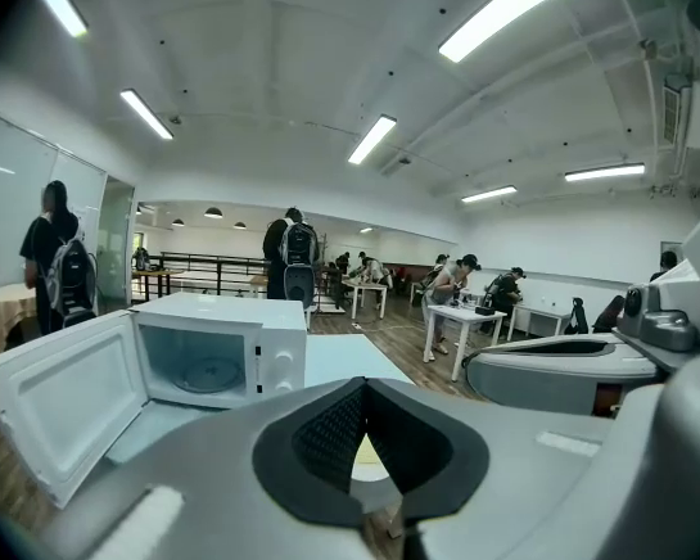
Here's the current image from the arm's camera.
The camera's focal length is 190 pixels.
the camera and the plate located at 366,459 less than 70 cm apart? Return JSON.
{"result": true}
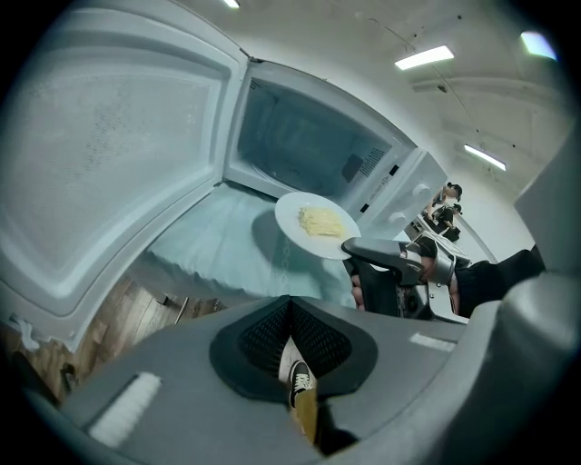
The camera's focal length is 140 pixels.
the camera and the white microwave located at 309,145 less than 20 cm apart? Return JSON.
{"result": false}
